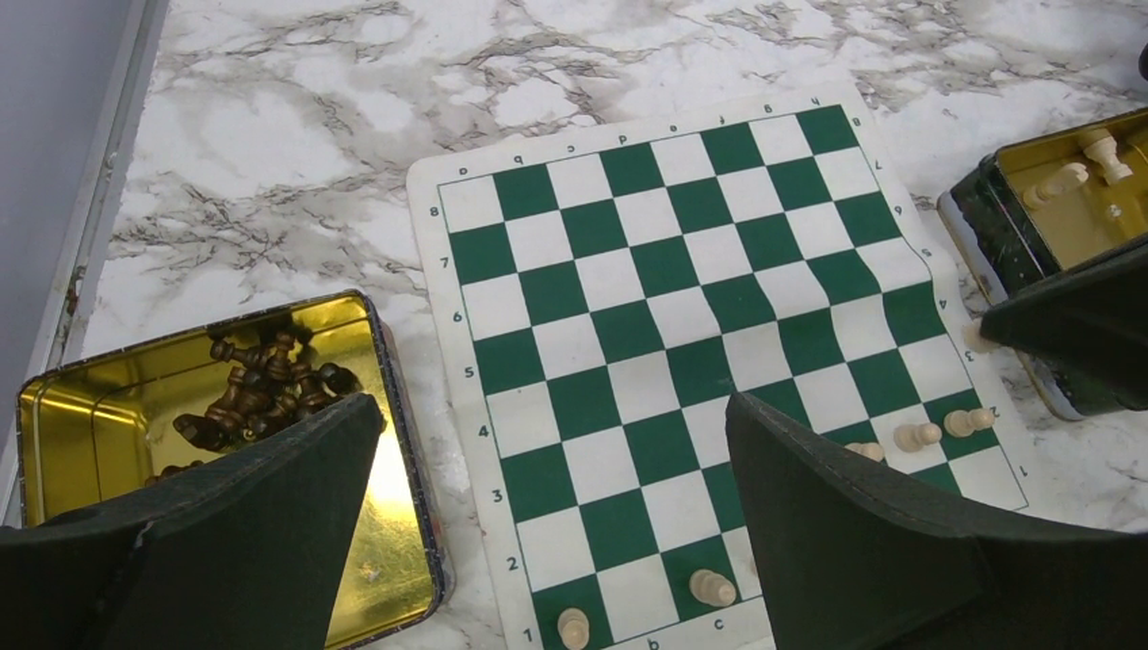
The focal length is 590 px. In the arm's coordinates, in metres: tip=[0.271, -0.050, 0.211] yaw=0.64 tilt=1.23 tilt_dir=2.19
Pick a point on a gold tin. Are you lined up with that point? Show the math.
Gold tin: at (102, 405)
Where the gripper would land if lowered vertically: (543, 485)
Offset right in the picture: about -0.242 m
Offset up in the picture: about 0.040 m
Picture right, in the arm's axes = (cos(yaw), sin(yaw)) = (cos(0.64), sin(0.64)) = (0.802, 0.597)
Picture up, in the arm's axes = (-sin(yaw), cos(yaw)) = (-0.597, 0.802)
Move = offset right * picture right + offset up * picture up = -0.242 * (0.802, 0.597) + 0.040 * (-0.597, 0.802) = (-0.218, -0.112) m
New position = tip + move = (0.271, -0.050) + (-0.218, -0.112) = (0.053, -0.162) m
Distance to move = sqrt((-0.218)^2 + (-0.112)^2) = 0.245 m
Lined up (within 0.02 m)? 0.245 >= 0.02, so no
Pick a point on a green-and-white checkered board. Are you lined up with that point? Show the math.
Green-and-white checkered board: at (680, 260)
Where the gripper would land if lowered vertically: (543, 485)
Offset right in the picture: about 0.087 m
Offset up in the picture: about 0.141 m
Picture right, in the arm's axes = (cos(yaw), sin(yaw)) = (cos(0.64), sin(0.64)) = (0.802, 0.597)
Picture up, in the arm's axes = (-sin(yaw), cos(yaw)) = (-0.597, 0.802)
Move = offset right * picture right + offset up * picture up = 0.087 * (0.802, 0.597) + 0.141 * (-0.597, 0.802) = (-0.014, 0.165) m
New position = tip + move = (0.271, -0.050) + (-0.014, 0.165) = (0.257, 0.115) m
Distance to move = sqrt((-0.014)^2 + 0.165^2) = 0.166 m
Lined up (within 0.02 m)? 0.166 >= 0.02, so no
